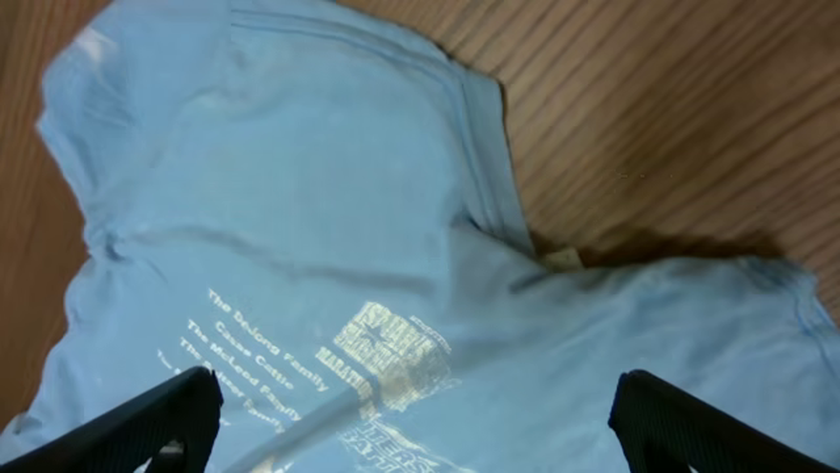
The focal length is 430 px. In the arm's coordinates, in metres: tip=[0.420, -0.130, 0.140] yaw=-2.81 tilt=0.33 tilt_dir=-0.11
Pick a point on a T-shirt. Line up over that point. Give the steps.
T-shirt: at (276, 138)
Spot straight below the gripper: (497, 225)
Offset right in the picture ≈ -0.137 m
Offset up in the picture ≈ 0.042 m
Picture right, in the arm's axes = (cos(yaw), sin(yaw)) = (cos(-2.81), sin(-2.81)) = (-0.946, -0.326)
Picture up, in the arm's axes = (-sin(yaw), cos(yaw)) = (0.326, -0.946)
Move = offset right * picture right + offset up * picture up = -0.137 * (-0.946, -0.326) + 0.042 * (0.326, -0.946) = (0.143, 0.005) m
Target = tip + move = (0.420, -0.130) + (0.143, 0.005) = (0.563, -0.125) m
Length of the move = sqrt(0.143^2 + 0.005^2) = 0.143 m
Lined up before moving (within 0.02 m)? 0.143 >= 0.02, so no
